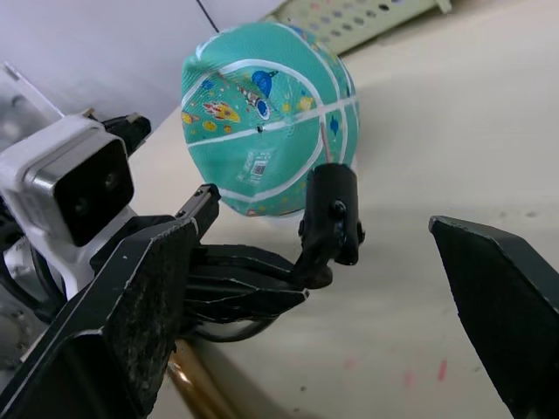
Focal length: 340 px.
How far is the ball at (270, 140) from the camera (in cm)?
26.4
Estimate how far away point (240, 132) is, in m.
0.29
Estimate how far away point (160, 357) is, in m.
0.07
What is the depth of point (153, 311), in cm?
7.2
